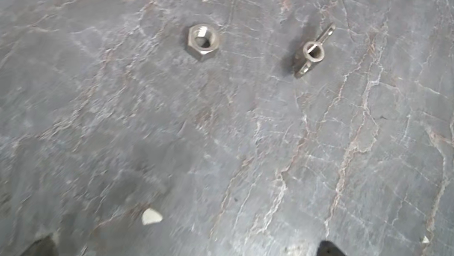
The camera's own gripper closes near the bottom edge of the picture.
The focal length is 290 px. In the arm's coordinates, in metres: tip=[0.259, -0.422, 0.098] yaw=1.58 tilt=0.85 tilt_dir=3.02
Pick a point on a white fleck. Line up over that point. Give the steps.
White fleck: pixel (151, 217)
Spot straight below the gripper: (161, 232)
Error right in the image ≈ -0.006 m
Error up in the image ≈ 0.009 m
Image right, in the arm's axes = (cos(yaw), sin(yaw)) = (cos(1.58), sin(1.58)) = (-0.009, 1.000)
Image up, in the arm's axes = (-sin(yaw), cos(yaw)) = (-1.000, -0.009)
Move = error right × image right + error up × image up = -0.006 × (-0.009, 1.000) + 0.009 × (-1.000, -0.009) = (-0.009, -0.006) m
Target = tip + move = (0.259, -0.422) + (-0.009, -0.006) = (0.250, -0.428) m
Distance to move = √((-0.009)² + (-0.006)²) = 0.011 m
Lined up already (within 0.02 m)? 0.011 < 0.02, so yes
